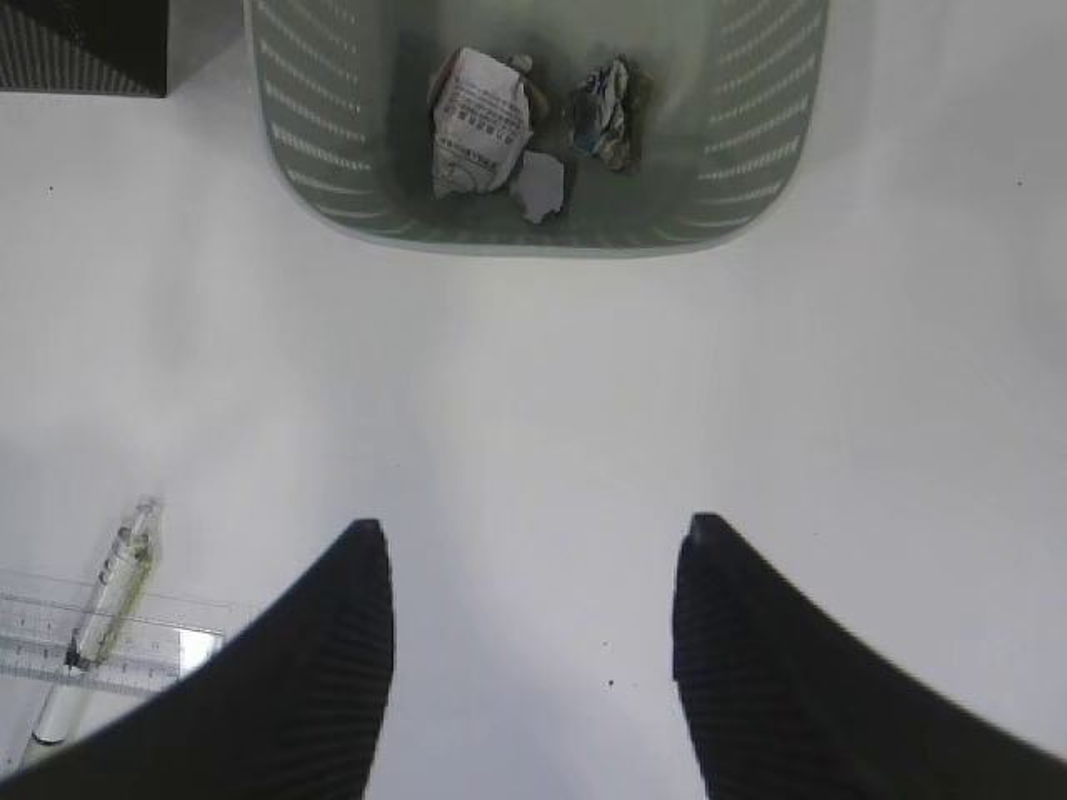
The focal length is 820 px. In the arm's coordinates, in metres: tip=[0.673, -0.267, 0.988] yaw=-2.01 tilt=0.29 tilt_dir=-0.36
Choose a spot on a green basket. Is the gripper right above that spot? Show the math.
Green basket: pixel (345, 67)
Spot straight below the gripper: (531, 367)
Error right in the picture ~ -0.064 m
Error up in the picture ~ 0.107 m
Picture right, in the arm's axes = (cos(yaw), sin(yaw)) = (cos(-2.01), sin(-2.01)) = (-0.425, -0.905)
Picture up, in the arm's axes = (-sin(yaw), cos(yaw)) = (0.905, -0.425)
Move = error right * picture right + error up * picture up = -0.064 * (-0.425, -0.905) + 0.107 * (0.905, -0.425) = (0.124, 0.012) m
New position = tip + move = (0.673, -0.267) + (0.124, 0.012) = (0.797, -0.255) m
Distance to move = sqrt(0.124**2 + 0.012**2) = 0.125 m
Lined up (within 0.02 m)? 0.125 >= 0.02, so no
